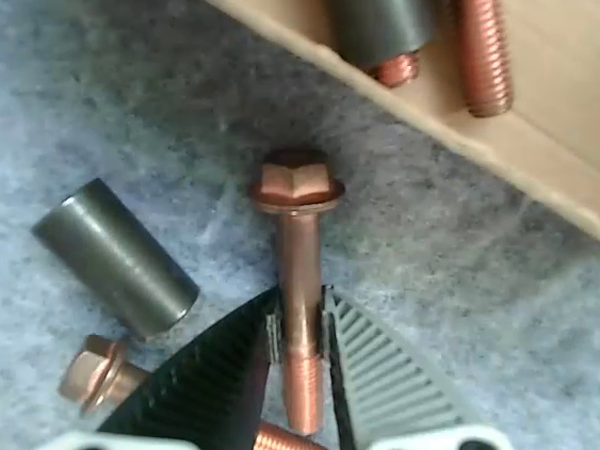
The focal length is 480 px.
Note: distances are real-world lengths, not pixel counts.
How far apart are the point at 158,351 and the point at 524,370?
97mm

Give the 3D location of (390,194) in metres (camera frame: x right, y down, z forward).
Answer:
(0.021, -0.007, 0.112)

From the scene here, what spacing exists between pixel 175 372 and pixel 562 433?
0.369ft

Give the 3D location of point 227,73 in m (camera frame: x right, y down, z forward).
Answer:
(-0.015, -0.032, 0.101)

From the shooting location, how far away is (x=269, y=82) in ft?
0.336

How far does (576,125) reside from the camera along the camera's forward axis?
0.345ft

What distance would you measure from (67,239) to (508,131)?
9.5 cm

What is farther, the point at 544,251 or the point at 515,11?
the point at 544,251

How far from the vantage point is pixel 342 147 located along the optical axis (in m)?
0.108

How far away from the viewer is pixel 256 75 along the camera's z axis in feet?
0.334

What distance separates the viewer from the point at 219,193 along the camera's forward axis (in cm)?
11.0

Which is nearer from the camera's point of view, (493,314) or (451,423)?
(451,423)

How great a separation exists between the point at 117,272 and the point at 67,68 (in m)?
0.043

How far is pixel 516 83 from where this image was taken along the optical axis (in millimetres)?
102

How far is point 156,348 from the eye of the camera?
122 mm

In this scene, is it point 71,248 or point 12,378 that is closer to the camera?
point 71,248

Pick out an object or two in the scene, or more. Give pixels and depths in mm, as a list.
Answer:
- copper hex-head bolt (296, 238): 103 mm

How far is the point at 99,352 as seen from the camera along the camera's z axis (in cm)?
11.0
